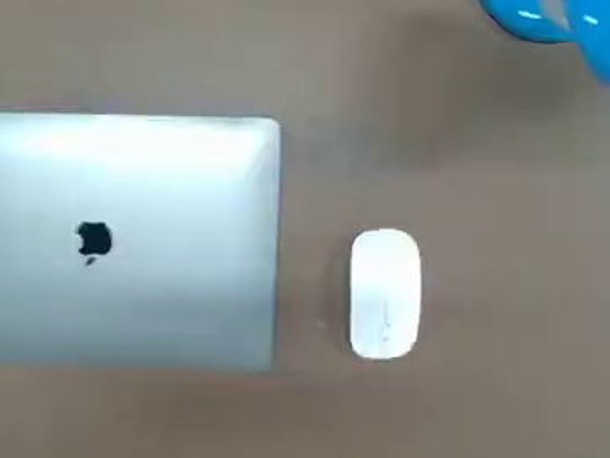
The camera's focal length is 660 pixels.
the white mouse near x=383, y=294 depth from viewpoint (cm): 57
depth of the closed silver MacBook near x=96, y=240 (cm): 54
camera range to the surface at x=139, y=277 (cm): 55
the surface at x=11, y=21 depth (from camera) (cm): 53
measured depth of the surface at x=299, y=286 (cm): 57
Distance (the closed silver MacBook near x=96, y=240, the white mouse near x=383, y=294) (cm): 25
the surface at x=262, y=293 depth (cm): 56
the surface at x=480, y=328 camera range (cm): 60
